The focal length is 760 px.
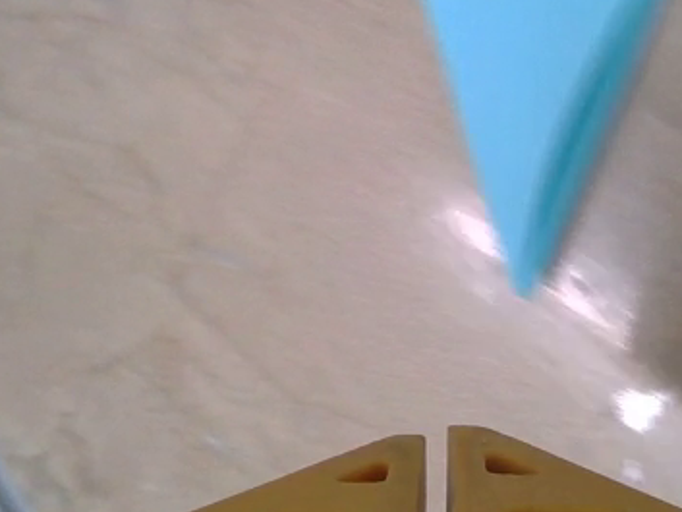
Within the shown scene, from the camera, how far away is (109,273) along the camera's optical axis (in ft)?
0.697

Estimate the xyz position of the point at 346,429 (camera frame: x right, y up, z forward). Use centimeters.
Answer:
(0.2, -3.5, 15.8)

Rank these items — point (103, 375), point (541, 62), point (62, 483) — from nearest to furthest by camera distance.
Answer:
point (541, 62) → point (103, 375) → point (62, 483)

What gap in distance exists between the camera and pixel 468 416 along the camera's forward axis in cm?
13.4

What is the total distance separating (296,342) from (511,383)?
5.3 centimetres

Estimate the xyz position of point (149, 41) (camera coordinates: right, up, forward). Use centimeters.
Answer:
(-4.4, 5.0, 17.9)

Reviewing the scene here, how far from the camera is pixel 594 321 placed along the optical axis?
113 mm

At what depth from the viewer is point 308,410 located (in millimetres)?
165

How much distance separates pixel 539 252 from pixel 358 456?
4.9 centimetres

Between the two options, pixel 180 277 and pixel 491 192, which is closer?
pixel 491 192

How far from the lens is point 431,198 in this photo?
0.130 metres

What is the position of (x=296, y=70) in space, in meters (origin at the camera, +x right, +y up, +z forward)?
(-0.008, 0.036, 0.147)

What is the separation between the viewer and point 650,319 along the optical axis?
0.350ft

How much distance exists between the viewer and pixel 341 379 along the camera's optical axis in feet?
0.512

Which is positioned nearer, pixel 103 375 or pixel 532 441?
pixel 532 441

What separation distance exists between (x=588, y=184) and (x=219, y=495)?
129mm

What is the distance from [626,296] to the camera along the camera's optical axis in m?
0.108

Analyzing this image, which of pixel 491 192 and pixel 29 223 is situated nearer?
pixel 491 192

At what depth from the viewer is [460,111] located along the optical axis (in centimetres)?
12.2

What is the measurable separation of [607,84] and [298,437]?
0.336 feet

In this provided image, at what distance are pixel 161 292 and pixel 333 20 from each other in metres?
0.089

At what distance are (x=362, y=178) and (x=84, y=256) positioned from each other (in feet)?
0.359

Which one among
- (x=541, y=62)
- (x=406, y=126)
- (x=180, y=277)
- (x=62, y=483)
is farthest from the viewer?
(x=62, y=483)
